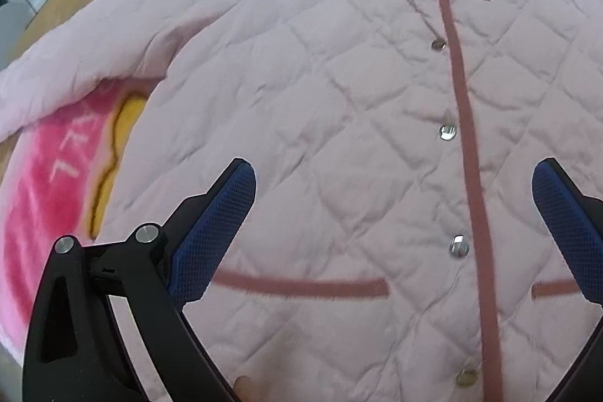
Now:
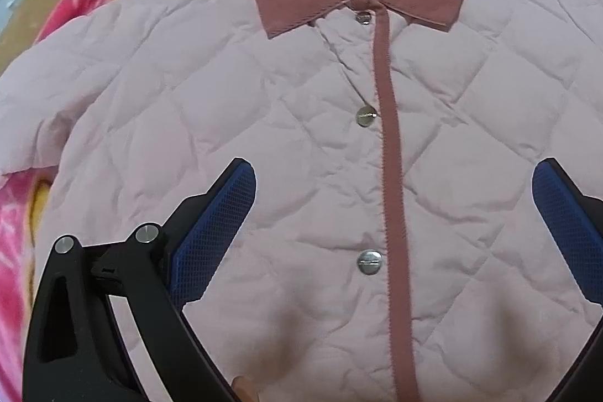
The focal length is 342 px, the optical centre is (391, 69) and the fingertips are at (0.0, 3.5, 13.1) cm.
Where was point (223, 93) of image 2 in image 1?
[331, 24]
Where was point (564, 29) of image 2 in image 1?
[569, 9]
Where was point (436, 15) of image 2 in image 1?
out of view
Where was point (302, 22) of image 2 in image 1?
out of view
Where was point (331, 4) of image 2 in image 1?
out of view
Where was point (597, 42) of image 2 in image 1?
[594, 21]
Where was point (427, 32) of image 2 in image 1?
[475, 0]
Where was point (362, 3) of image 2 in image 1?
out of view
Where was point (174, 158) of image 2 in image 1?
[294, 64]
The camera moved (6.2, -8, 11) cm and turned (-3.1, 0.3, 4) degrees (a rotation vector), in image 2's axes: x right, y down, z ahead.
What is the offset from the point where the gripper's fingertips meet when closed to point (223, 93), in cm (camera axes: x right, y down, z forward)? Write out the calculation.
Match in image 1: (331, 24)
Lens distortion: too large to triangulate
Depth: about 24.0 cm
Right of the camera: about -13.0 cm
Down from the camera: about 1.8 cm
From the fingertips = (right, down, depth) - fingertips = (-13.0, 1.8, 24.0) - (0.0, 3.5, 13.1) = (-13.0, -1.7, 10.9) cm
Between the fingers? no
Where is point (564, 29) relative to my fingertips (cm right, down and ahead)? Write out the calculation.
Match in image 1: (569, 9)
Lens distortion: too large to triangulate
Depth: about 28.7 cm
Right of the camera: about 16.0 cm
Down from the camera: about -3.8 cm
From the fingertips = (right, down, depth) - fingertips = (16.0, -3.8, 28.7) - (0.0, 3.5, 13.1) = (16.0, -7.3, 15.6) cm
Between the fingers? no
